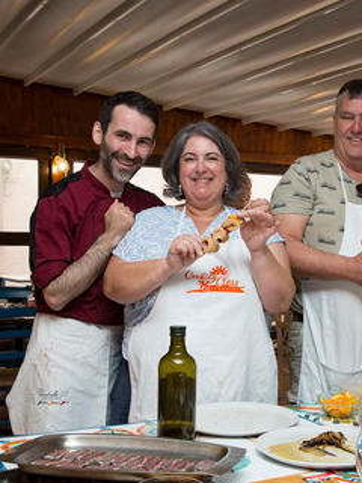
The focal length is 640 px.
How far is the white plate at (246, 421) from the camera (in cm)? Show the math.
Edges: (195, 419), (298, 419)
True size ≈ 26.6 cm
Size in the image = 298 - 195 = 103 px
Depth = focal length · true size / size in the image = 640 · 26.6 / 103 = 165.3 cm
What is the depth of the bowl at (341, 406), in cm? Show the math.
Edges: (319, 402), (358, 402)
True size ≈ 10.3 cm
Size in the image = 358 - 319 = 39 px
Depth = focal length · true size / size in the image = 640 · 10.3 / 39 = 169.0 cm
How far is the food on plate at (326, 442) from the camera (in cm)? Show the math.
Edges: (299, 446), (353, 450)
True size ≈ 12.0 cm
Size in the image = √((353 - 299)² + (450 - 446)²) = 54 px
Depth = focal length · true size / size in the image = 640 · 12.0 / 54 = 142.2 cm
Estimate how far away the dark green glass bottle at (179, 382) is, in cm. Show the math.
Edges: (177, 325), (176, 439)
True size ≈ 25.7 cm
Size in the image = √((177 - 176)² + (439 - 325)²) = 114 px
Depth = focal length · true size / size in the image = 640 · 25.7 / 114 = 144.3 cm
